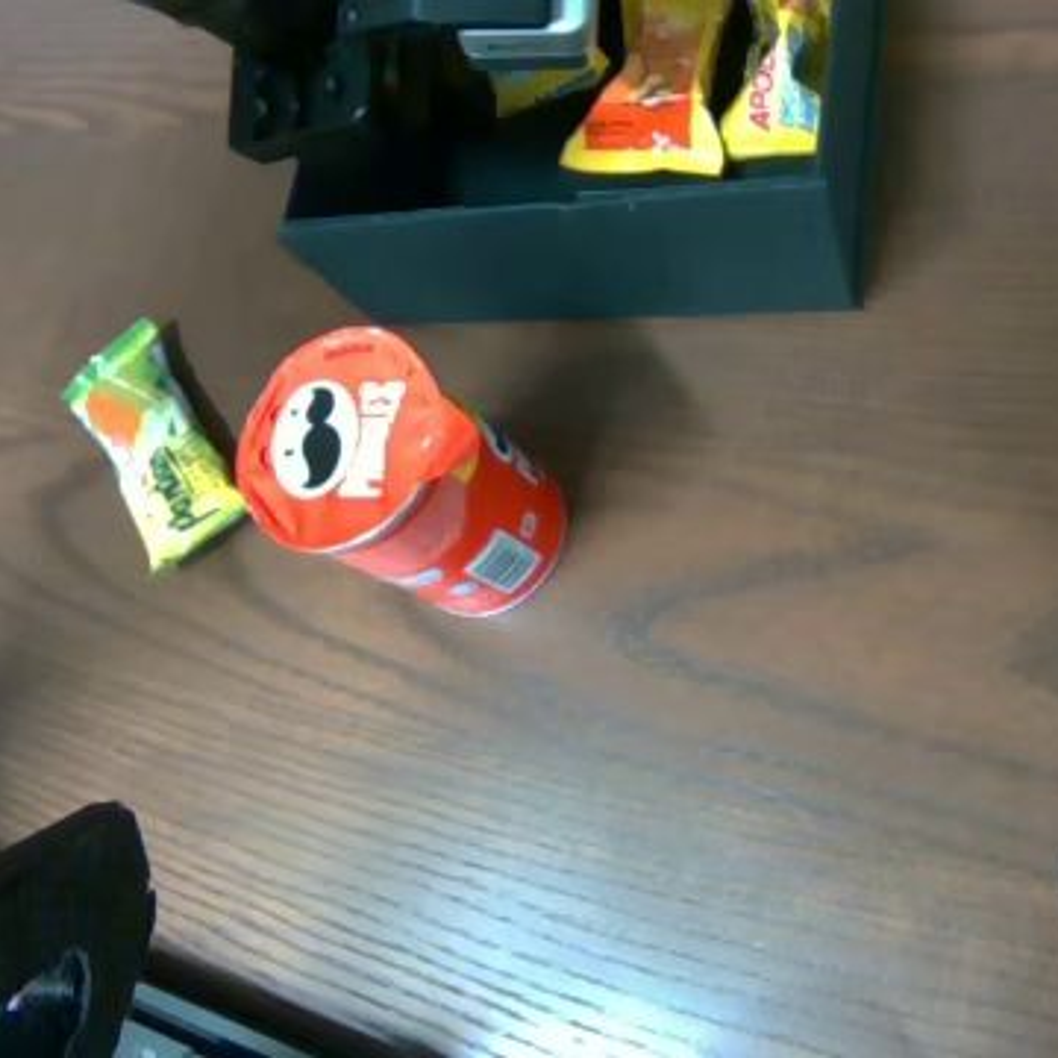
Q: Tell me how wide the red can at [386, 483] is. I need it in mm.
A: 55 mm wide.
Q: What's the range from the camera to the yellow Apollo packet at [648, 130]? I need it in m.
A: Estimated at 0.364 m.
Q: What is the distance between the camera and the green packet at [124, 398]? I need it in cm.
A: It's about 43.1 cm away.
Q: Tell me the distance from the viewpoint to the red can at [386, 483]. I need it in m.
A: Maybe 0.273 m.
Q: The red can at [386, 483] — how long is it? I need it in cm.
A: 11.3 cm.
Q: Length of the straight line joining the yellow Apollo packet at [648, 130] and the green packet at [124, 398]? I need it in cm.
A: Around 26.0 cm.
